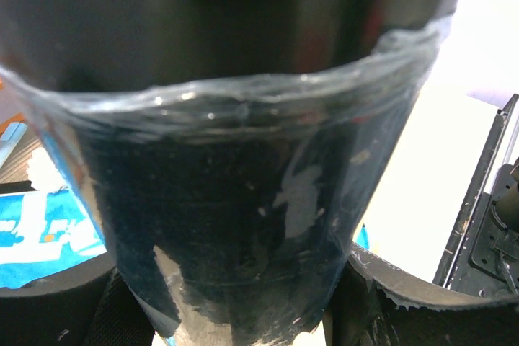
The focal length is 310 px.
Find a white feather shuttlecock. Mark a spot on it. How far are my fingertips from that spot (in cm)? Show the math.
Where the fingertips would meet: pixel (249, 228), depth ~ 14.8 cm
White feather shuttlecock: pixel (46, 179), depth ~ 42.8 cm
Ahead = object depth - fingertip depth = 42.8 - 14.8 = 28.0 cm
Right of the fingertips ~ -29.9 cm
Down from the fingertips ~ -2.0 cm
Straight-line distance = sqrt(ahead**2 + right**2 + down**2) = sqrt(28.0**2 + (-29.9)**2 + (-2.0)**2) = 41.0 cm
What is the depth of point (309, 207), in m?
0.062
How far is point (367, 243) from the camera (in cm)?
39.7
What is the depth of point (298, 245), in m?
0.068
